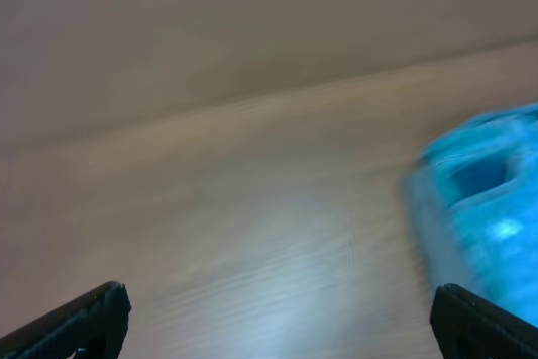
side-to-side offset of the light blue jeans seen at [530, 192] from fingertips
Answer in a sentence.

For the fingers to line up with the light blue jeans seen at [530, 192], the hand should shift 28.6 centimetres right.

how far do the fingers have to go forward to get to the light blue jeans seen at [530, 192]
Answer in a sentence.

Measured along the approach axis, the fingertips are short of the light blue jeans seen at [530, 192] by 26.4 centimetres.

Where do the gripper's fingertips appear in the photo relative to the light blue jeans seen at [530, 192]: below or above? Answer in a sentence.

In the photo, the gripper's fingertips are below the light blue jeans seen at [530, 192].

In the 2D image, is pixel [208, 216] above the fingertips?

Yes.

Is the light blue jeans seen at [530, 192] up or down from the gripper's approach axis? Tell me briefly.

The gripper should go down.

